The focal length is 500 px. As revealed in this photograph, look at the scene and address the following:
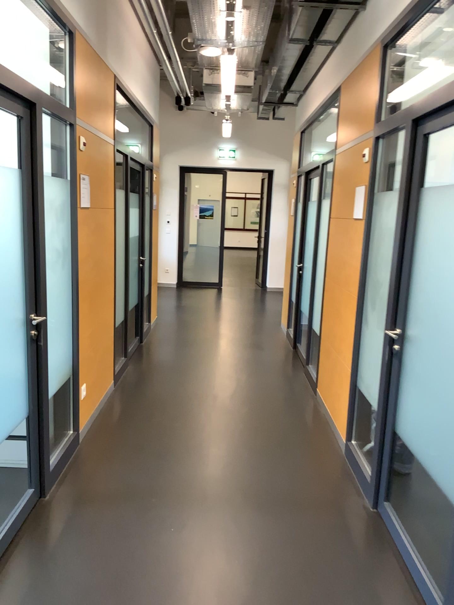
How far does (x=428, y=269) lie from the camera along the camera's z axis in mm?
2264

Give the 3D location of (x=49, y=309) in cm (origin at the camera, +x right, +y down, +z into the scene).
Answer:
(-100, 8, 284)

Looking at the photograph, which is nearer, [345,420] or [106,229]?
[345,420]

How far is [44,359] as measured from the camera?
2.72 meters

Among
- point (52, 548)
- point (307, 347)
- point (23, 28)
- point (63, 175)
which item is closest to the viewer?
point (52, 548)

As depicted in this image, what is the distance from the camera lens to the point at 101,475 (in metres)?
2.98

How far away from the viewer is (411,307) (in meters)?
2.41

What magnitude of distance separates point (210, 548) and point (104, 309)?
2.04m

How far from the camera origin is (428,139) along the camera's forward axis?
7.54 ft

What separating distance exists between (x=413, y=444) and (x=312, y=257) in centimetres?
277

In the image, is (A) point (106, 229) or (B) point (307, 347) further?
(B) point (307, 347)

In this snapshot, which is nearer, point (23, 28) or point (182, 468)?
point (182, 468)

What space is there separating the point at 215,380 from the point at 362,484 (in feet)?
6.40

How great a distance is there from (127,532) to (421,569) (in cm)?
138

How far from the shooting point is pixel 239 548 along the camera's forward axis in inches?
93.7

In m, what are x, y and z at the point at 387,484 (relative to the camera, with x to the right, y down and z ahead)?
(0.87, 1.02, 2.71)

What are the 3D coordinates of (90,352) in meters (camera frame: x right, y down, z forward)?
(-1.01, 0.42, 3.72)

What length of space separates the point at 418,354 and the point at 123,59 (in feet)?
11.8

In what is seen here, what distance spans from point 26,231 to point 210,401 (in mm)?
2239

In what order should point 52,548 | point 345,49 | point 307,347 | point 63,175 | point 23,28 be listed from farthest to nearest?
point 307,347 > point 345,49 > point 23,28 > point 63,175 > point 52,548

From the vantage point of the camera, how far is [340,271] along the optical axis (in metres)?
3.66

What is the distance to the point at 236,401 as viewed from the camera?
13.7 feet

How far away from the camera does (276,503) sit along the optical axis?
9.05 ft
